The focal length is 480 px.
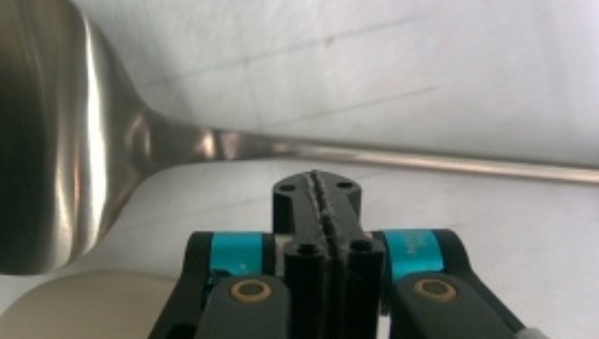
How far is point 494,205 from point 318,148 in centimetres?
5.2

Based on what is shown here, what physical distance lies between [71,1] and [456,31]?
0.351ft

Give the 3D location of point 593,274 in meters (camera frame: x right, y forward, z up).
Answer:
(0.083, 0.140, -0.030)

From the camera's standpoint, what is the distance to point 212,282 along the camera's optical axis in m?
0.071

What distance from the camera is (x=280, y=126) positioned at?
13.7 centimetres

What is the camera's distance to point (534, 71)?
0.442 feet

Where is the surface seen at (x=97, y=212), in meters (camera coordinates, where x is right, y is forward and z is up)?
(-0.059, 0.135, -0.012)

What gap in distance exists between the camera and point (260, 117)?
136 millimetres

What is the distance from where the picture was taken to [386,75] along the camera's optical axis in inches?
5.32

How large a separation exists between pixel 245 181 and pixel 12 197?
68 mm

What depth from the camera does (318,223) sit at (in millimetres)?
80

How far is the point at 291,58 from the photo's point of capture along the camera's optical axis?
13.5cm

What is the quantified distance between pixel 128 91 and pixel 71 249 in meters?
0.049

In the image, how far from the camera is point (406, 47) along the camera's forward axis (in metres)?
0.134

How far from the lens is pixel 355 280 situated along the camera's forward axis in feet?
0.235

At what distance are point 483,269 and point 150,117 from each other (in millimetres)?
105

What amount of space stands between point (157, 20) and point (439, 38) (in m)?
0.078

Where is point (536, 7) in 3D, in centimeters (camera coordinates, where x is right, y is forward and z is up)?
(6.2, 13.3, 4.3)
